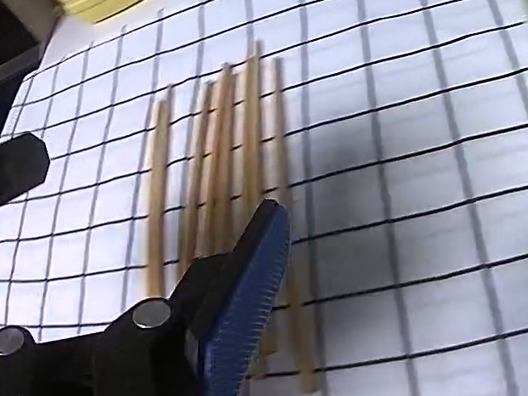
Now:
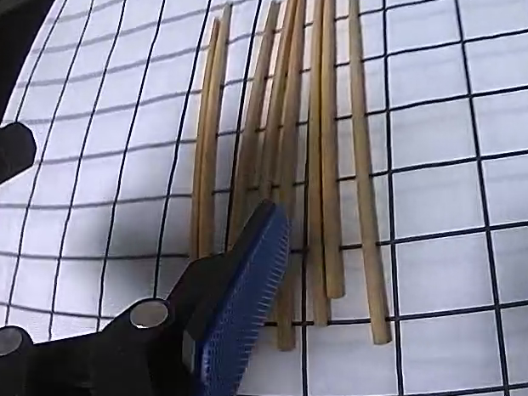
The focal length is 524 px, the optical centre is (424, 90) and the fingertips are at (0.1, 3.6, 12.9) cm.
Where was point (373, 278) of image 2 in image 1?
[299, 335]
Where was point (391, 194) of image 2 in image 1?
[314, 258]
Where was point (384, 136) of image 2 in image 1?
[306, 205]
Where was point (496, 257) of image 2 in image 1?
[407, 312]
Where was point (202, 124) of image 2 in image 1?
[152, 201]
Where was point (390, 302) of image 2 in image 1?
[316, 355]
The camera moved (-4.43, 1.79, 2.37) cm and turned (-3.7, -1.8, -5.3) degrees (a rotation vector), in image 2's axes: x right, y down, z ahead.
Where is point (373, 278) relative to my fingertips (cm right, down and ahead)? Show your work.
Match in image 1: (299, 335)
Lens distortion: too large to triangulate
Depth ~ 24.2 cm
Right of the camera ~ -2.5 cm
Down from the camera ~ 9.1 cm
From the fingertips = (right, down, depth) - fingertips = (-2.5, 9.1, 24.2) - (0.1, 3.6, 12.9) = (-2.6, 5.5, 11.3) cm
If I closed now, would that point be between the fingertips? no
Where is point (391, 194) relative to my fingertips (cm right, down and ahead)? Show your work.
Match in image 1: (314, 258)
Lens distortion: too large to triangulate
Depth ~ 26.9 cm
Right of the camera = (x - centre x) * depth / focal length = (391 - 424) * 26.9 / 524 = -1.7 cm
Down from the camera = (y - centre y) * depth / focal length = (194 - 90) * 26.9 / 524 = 5.3 cm
From the fingertips = (right, down, depth) - fingertips = (-1.7, 5.3, 26.9) - (0.1, 3.6, 12.9) = (-1.8, 1.7, 14.0) cm
If I closed now, would that point be between the fingertips? no
